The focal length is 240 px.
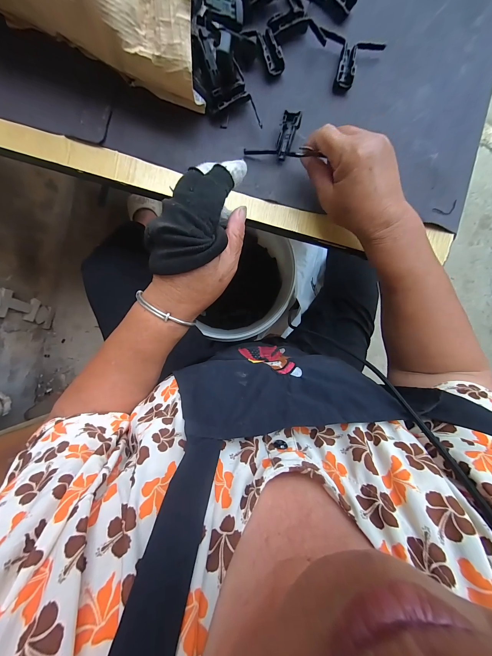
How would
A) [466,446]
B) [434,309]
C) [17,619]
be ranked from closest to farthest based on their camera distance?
[17,619] < [466,446] < [434,309]

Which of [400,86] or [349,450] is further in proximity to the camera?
[400,86]

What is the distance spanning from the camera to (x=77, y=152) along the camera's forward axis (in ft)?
0.89

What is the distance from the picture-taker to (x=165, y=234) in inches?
7.38

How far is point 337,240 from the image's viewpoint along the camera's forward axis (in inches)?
11.57

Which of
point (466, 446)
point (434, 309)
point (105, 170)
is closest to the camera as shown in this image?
point (466, 446)

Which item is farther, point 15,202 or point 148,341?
point 15,202

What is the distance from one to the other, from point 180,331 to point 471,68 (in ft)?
1.54

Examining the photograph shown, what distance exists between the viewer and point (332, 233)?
293 mm

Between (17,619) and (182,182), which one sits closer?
(17,619)

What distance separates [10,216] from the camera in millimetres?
553

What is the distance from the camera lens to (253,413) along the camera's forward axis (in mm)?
217

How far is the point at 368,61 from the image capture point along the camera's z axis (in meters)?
0.29

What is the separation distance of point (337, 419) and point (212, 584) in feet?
0.47

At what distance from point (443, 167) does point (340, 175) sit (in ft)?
0.56

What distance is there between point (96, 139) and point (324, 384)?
0.37 metres

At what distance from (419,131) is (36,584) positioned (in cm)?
52.3

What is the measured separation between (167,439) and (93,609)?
9.2 cm

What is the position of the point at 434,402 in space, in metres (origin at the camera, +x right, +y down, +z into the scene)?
(0.172, 0.068, 0.217)

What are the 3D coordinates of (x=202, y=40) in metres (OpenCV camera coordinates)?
(-0.045, -0.295, 0.245)

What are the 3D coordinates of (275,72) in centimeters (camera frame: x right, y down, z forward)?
(3.5, -29.8, 27.8)

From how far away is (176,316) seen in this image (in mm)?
229

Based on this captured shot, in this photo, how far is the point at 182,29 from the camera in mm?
203
